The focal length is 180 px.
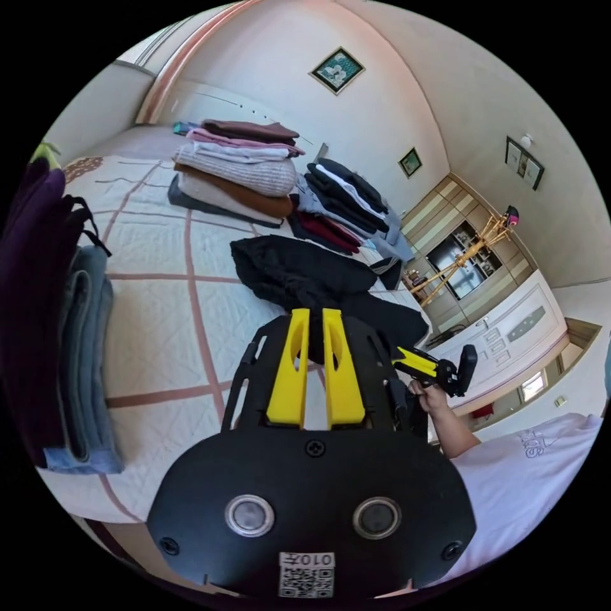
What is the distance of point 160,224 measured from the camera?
35.0 centimetres

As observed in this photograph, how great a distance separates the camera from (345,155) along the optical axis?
2316 mm

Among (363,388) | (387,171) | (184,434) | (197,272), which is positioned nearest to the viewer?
(363,388)

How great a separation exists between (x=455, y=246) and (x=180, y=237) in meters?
5.553

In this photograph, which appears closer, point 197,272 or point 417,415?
point 197,272

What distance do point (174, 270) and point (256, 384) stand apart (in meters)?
0.390

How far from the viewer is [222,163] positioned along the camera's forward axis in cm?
37.0

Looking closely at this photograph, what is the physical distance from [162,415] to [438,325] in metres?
5.313

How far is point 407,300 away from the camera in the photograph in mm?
1288

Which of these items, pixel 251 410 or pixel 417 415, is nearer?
pixel 251 410

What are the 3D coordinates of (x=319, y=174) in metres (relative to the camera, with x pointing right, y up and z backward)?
(0.052, 0.623, -0.667)

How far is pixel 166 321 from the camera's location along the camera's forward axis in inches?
10.14

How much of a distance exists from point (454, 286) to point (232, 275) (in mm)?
5242

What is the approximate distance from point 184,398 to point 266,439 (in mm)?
253

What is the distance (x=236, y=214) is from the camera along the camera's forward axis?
54.8 centimetres

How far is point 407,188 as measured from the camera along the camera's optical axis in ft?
11.174

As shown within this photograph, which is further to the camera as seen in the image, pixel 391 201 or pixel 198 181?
pixel 391 201

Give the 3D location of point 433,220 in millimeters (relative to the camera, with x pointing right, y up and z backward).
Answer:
(3526, 2548, -3873)

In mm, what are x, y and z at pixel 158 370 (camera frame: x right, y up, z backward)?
(-231, -90, -207)

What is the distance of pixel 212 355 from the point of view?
0.913 ft

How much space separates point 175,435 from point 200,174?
61.8 cm

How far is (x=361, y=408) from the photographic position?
0.064m

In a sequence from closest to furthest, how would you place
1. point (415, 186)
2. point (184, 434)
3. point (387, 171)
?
point (184, 434) < point (387, 171) < point (415, 186)
